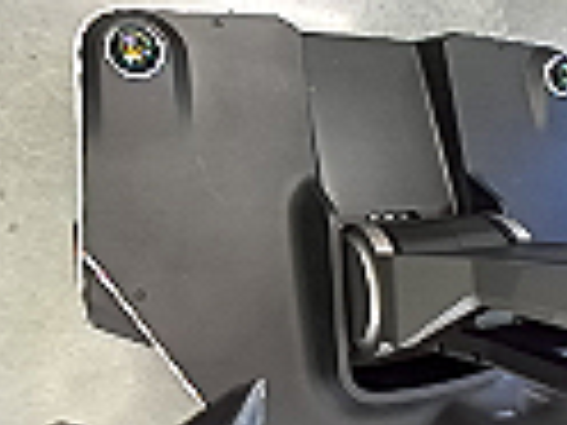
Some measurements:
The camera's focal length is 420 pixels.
### Give me the range from the camera to the surface at <564, 70>.
(A) 52.9 cm (B) 111.8 cm
A

### what is distance of the surface at <230, 47> to the camera
(A) 45.1 cm (B) 77.7 cm
A

### Is the surface at <345, 207> more in the foreground than the surface at <80, 125>?
(A) No (B) Yes
A

### What is the true 3D distance from the surface at <230, 47> to the surface at <107, 203>?
(A) 11.8 cm (B) 35.7 cm (C) 20.5 cm
C

### Give the depth of the surface at <153, 61> relative to the camera.
(A) 10.0 cm (B) 41.8 cm (C) 20.5 cm
B

